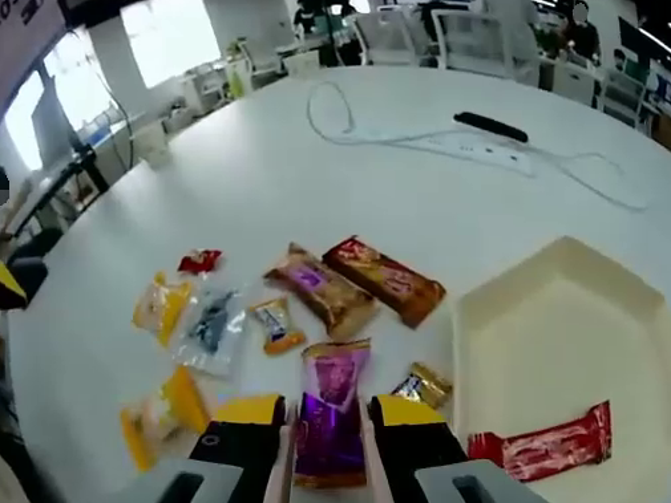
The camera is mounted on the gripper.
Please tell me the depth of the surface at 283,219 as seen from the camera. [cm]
About 26.0 centimeters
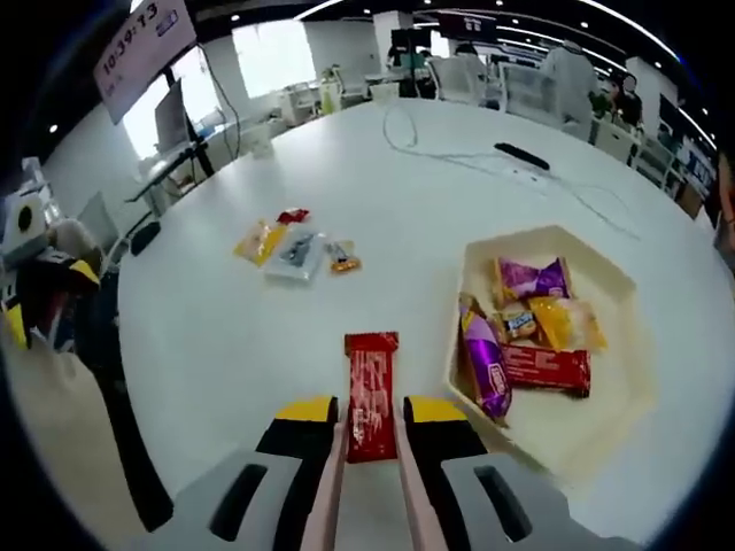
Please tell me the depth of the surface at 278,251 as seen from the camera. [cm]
About 23.4 centimeters
